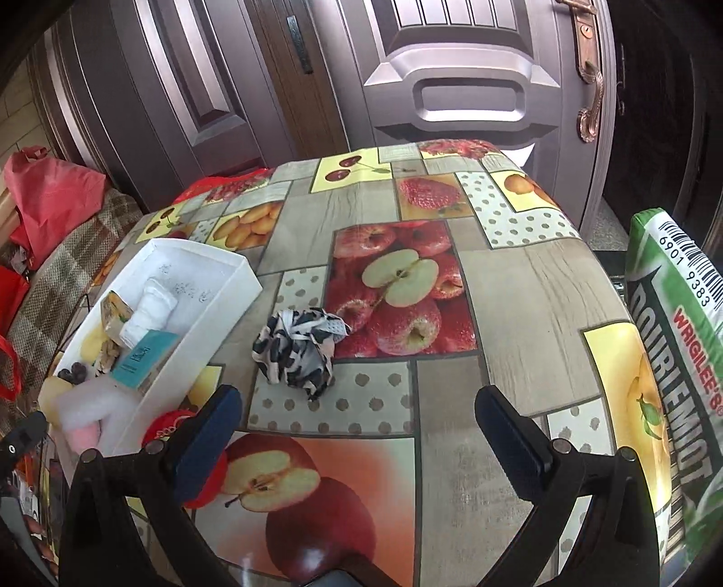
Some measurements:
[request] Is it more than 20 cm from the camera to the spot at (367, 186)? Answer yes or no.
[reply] yes
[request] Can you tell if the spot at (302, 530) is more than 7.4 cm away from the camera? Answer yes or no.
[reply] yes
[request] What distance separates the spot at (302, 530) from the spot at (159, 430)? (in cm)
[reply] 11
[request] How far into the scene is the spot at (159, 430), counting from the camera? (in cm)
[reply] 13
